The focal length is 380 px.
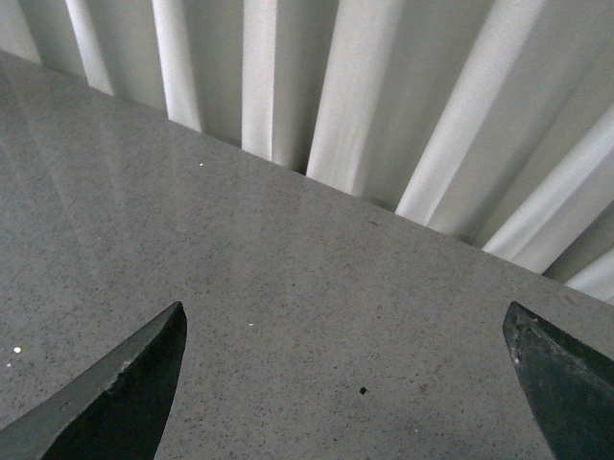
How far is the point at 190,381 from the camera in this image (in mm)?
349

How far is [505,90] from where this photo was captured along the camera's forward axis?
392 mm

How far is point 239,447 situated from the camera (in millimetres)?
318

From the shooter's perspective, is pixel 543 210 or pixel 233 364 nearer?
pixel 233 364

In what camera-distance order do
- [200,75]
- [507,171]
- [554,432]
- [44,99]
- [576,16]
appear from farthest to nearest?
[44,99] > [200,75] > [507,171] > [576,16] > [554,432]

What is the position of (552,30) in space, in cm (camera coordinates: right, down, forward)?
(22.8, -19.1, 35.3)

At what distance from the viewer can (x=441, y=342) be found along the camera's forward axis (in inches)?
16.66

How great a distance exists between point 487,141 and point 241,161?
0.35 metres

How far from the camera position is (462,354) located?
416mm

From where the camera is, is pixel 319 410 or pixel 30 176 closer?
pixel 319 410

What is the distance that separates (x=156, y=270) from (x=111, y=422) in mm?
387

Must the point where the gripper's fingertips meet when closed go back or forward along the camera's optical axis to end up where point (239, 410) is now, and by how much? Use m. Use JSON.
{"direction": "forward", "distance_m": 0.237}

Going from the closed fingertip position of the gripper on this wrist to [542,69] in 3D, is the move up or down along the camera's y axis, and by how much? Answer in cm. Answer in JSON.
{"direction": "up", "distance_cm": 19.0}

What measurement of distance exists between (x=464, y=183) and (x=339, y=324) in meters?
0.25

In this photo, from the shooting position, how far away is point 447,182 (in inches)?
19.35

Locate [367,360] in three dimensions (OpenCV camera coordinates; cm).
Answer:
(6.3, 12.8, 39.2)

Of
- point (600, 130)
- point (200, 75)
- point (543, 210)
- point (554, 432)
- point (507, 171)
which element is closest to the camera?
point (554, 432)

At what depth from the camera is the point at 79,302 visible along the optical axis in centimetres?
38.8

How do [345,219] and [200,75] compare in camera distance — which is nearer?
[345,219]

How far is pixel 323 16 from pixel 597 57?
0.30 m

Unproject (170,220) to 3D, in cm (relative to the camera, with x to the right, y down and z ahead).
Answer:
(-17.4, -1.9, 48.9)

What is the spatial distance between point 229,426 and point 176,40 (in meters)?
0.51

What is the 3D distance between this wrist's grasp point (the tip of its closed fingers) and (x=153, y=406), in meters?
0.05

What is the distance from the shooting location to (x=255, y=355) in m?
0.38

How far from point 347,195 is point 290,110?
0.15 metres

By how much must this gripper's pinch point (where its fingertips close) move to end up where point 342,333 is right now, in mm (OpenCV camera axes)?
(30, 84, 309)

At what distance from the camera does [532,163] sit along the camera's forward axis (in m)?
0.48
